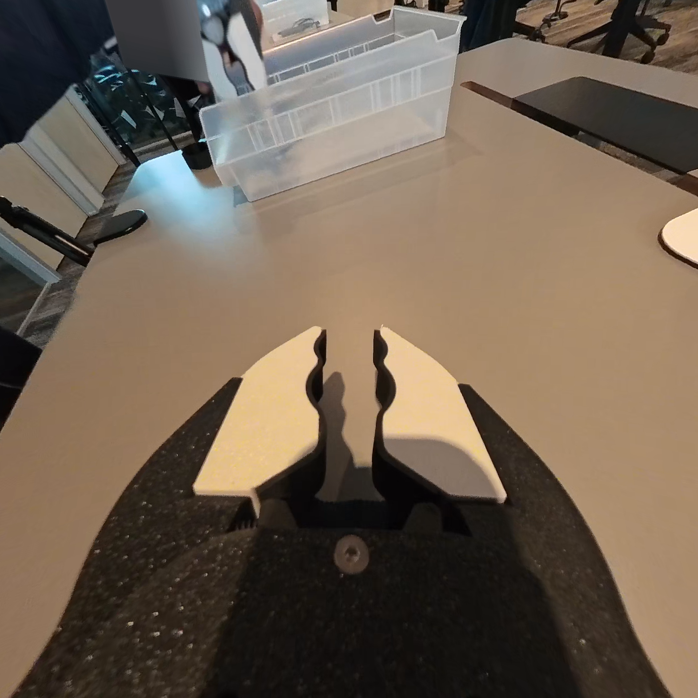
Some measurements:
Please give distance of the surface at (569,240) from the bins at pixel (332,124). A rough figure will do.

27 centimeters.

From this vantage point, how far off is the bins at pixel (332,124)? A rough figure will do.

33 centimeters.

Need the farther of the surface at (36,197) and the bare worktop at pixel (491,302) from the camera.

The surface at (36,197).

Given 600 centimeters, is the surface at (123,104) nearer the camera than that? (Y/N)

Y.

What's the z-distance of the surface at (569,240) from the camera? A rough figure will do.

23 centimeters.

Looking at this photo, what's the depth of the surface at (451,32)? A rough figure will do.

31 centimeters.

